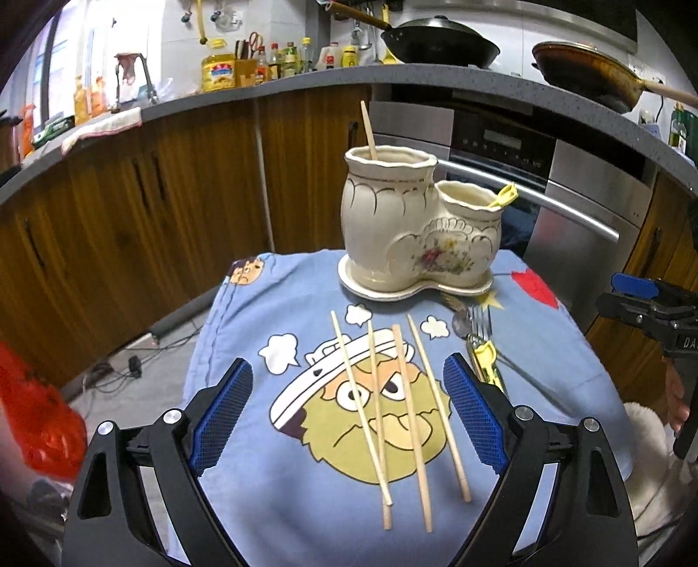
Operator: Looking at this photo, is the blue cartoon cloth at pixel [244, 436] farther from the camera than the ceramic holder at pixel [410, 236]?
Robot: No
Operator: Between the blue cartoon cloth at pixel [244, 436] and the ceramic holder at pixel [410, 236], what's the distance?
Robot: 213 mm
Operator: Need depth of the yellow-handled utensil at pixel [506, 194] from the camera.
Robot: 220 mm
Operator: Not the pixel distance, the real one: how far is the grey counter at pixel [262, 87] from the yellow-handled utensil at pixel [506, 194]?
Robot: 787 mm
